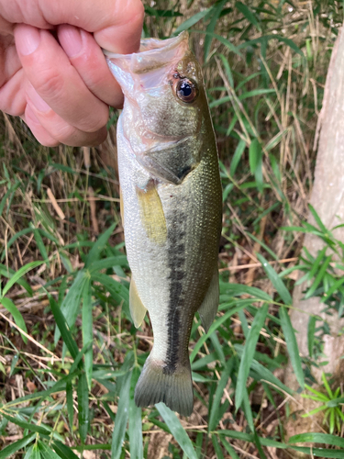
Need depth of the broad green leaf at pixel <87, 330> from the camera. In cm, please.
34.1 cm
